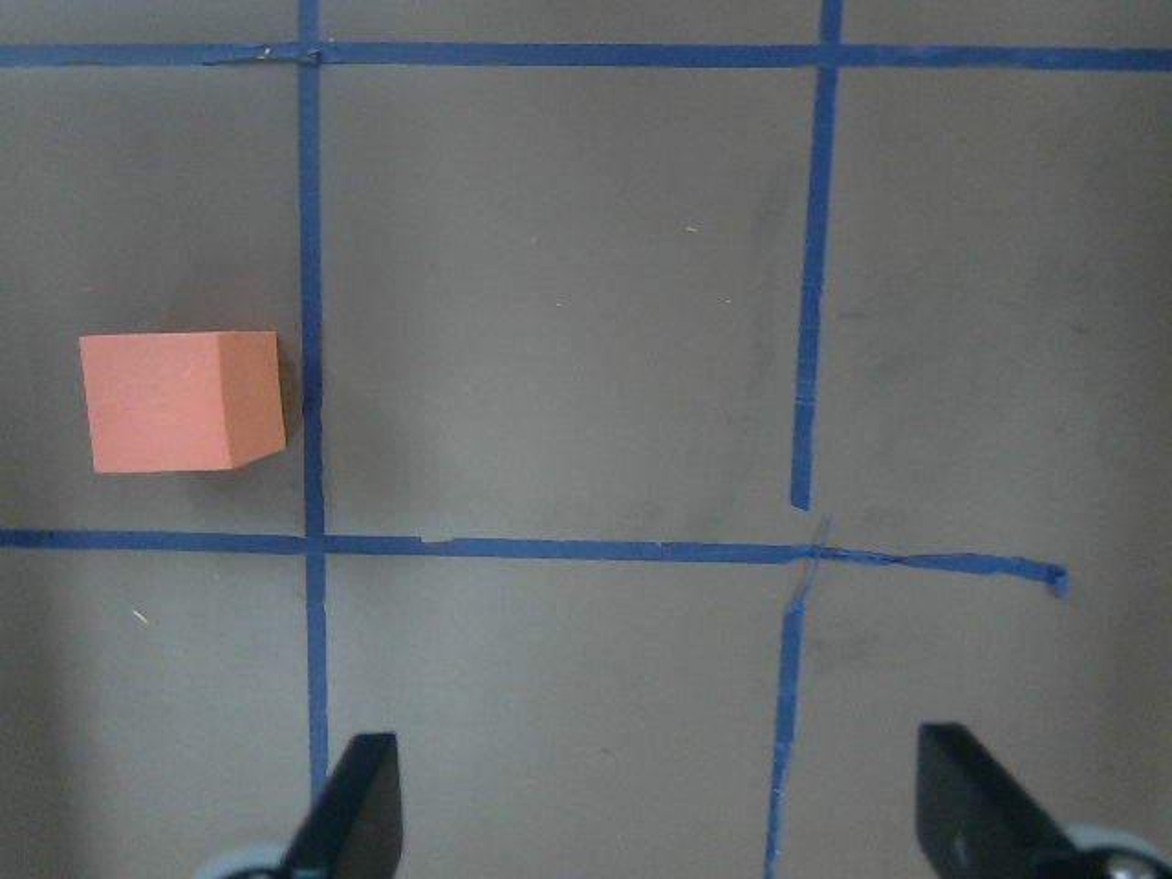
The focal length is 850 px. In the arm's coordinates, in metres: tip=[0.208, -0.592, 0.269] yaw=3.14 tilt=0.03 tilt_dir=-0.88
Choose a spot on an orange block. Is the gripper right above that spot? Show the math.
Orange block: pixel (180, 401)
Where the gripper would land: (627, 513)
Offset right in the image ~ -0.191 m
Offset up in the image ~ 0.063 m
Image right, in the arm's axes = (cos(yaw), sin(yaw)) = (cos(3.14), sin(3.14)) = (-1.000, 0.002)
Image up, in the arm's axes = (-sin(yaw), cos(yaw)) = (-0.002, -1.000)
Move = offset right * image right + offset up * image up = -0.191 * (-1.000, 0.002) + 0.063 * (-0.002, -1.000) = (0.191, -0.063) m
New position = tip + move = (0.208, -0.592) + (0.191, -0.063) = (0.399, -0.655) m
Distance to move = sqrt(0.191**2 + (-0.063)**2) = 0.201 m
Lined up (within 0.02 m)? 0.201 >= 0.02, so no
